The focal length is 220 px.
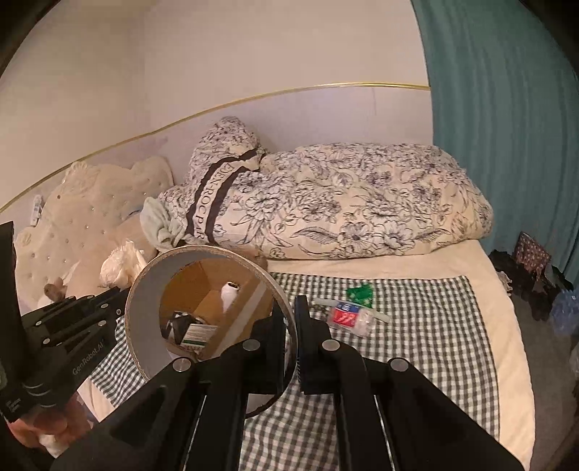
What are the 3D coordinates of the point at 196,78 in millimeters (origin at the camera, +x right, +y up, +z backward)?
(-665, 1189, -1179)

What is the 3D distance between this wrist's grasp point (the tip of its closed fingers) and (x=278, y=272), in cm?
52.5

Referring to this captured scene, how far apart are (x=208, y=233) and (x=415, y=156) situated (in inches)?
31.65

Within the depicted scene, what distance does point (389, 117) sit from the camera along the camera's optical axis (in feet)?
3.248

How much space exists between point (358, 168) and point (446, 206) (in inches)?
13.65

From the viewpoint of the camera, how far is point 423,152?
71.2 centimetres

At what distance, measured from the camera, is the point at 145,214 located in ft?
2.783

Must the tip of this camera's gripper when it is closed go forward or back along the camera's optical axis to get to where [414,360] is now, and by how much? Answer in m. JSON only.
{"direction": "forward", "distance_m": 0.211}

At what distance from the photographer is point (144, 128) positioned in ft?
4.648

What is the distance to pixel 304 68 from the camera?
0.985m

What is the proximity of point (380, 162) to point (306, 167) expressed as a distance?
11.19 inches

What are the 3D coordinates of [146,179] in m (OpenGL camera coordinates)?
(-1.116, 0.503, -1.435)

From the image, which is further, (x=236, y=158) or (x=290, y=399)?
(x=236, y=158)

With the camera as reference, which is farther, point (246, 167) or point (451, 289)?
point (246, 167)

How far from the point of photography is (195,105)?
1303mm

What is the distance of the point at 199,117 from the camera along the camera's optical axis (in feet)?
4.403

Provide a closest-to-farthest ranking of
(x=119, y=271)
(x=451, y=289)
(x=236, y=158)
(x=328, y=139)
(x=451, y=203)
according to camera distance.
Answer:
(x=119, y=271)
(x=451, y=289)
(x=451, y=203)
(x=236, y=158)
(x=328, y=139)

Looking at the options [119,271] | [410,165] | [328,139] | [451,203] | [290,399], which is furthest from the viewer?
[328,139]

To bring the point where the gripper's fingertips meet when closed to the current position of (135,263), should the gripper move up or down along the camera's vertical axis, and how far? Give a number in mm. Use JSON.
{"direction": "up", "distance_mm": 20}

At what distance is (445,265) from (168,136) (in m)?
1.986

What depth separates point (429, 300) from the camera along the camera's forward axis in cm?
44.2

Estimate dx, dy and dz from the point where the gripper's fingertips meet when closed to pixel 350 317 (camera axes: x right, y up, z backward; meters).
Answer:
(0.121, -0.111, -0.286)

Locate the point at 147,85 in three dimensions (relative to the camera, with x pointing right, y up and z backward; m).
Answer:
(-1.236, 1.381, -1.289)

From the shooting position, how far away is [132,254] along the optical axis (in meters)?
0.160

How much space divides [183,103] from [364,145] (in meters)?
1.385

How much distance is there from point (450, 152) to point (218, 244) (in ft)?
4.346

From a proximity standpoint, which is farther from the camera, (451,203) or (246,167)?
(246,167)
